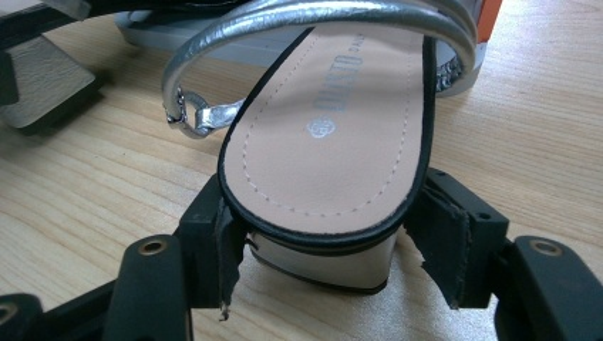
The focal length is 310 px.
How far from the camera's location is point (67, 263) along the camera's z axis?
128 mm

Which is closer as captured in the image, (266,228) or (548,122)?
(266,228)

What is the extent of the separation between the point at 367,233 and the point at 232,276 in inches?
1.34

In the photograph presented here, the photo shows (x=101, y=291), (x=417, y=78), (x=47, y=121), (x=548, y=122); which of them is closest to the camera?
(x=101, y=291)

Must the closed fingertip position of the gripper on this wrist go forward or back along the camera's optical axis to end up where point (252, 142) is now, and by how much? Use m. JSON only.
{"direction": "back", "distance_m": 0.027}

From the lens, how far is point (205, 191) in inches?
3.19

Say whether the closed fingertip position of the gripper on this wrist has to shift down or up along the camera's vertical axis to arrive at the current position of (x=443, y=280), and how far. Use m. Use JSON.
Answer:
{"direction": "down", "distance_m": 0.020}

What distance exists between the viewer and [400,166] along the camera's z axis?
74 mm

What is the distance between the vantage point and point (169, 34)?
0.197 m

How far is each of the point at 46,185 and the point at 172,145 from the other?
66mm

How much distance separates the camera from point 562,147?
12.6 cm

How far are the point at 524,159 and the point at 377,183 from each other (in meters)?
0.091

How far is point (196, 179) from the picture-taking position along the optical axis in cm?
14.3

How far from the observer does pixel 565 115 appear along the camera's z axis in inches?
5.30

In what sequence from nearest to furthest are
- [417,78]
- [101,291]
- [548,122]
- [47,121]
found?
1. [101,291]
2. [417,78]
3. [548,122]
4. [47,121]

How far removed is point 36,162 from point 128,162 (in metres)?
0.056

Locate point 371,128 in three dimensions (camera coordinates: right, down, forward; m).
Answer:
(0.019, -0.011, 0.083)

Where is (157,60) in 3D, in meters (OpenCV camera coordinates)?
(-0.094, -0.072, 0.202)

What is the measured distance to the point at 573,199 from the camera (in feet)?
0.373

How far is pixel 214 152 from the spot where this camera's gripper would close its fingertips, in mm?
65

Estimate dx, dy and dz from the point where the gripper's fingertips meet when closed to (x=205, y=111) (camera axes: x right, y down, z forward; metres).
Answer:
(-0.049, -0.031, 0.017)

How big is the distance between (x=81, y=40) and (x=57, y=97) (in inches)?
3.80

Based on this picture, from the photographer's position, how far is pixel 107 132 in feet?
0.556

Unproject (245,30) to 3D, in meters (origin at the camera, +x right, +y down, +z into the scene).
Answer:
(-0.013, -0.033, 0.073)

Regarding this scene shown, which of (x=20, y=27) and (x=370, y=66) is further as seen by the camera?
(x=20, y=27)
